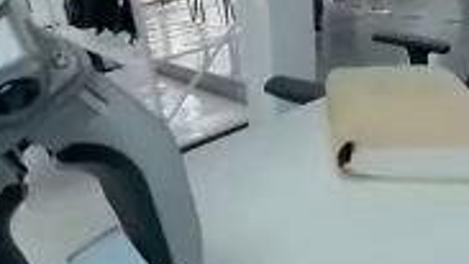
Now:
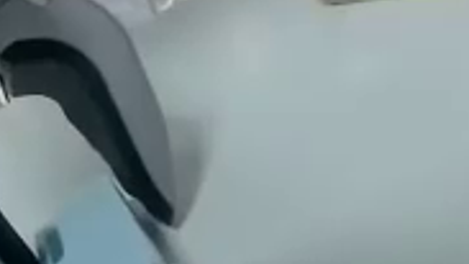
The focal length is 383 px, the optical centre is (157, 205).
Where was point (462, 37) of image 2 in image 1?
[445, 226]
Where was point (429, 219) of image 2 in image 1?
out of view
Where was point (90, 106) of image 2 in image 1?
moved
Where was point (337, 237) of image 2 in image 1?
out of view
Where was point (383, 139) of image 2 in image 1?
out of view
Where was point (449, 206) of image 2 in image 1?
out of view
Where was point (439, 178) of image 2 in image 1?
out of view
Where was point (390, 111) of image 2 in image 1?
out of view
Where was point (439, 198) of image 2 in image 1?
out of view
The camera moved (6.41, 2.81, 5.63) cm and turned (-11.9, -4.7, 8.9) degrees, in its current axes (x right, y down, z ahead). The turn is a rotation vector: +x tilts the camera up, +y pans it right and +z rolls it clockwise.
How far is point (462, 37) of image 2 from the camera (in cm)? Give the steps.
Match in image 1: (445, 226)
Lens distortion: too large to triangulate
Depth ~ 18.8 cm
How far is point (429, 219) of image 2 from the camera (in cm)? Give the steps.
Match in image 1: out of view, so can't triangulate
Depth ~ 13.4 cm
